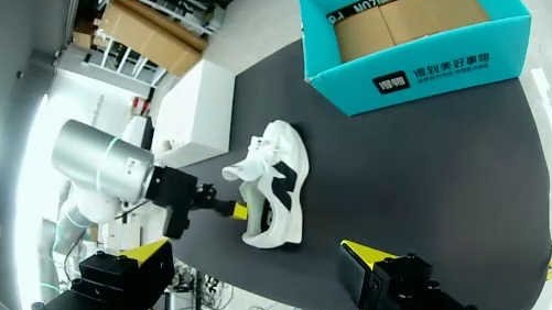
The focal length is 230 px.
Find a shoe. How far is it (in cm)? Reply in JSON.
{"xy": [273, 172], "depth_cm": 46.6}
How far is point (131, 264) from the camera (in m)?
0.071
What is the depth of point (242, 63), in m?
2.322
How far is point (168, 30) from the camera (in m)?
2.950
